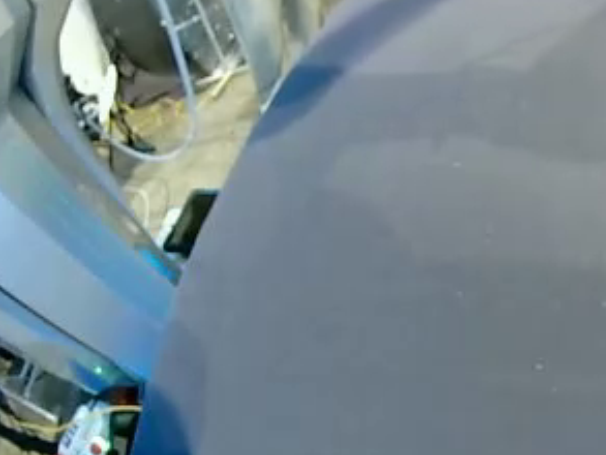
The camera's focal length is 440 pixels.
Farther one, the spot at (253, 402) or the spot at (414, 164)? spot at (414, 164)
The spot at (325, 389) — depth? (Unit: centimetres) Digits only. 28.0
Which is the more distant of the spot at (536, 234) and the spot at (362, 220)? spot at (362, 220)
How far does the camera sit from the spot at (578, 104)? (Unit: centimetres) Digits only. 36.0
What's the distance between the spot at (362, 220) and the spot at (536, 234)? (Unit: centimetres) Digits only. 14.0
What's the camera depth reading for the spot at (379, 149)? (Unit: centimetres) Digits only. 40.6
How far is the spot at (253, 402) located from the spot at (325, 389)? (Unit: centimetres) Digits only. 5.8
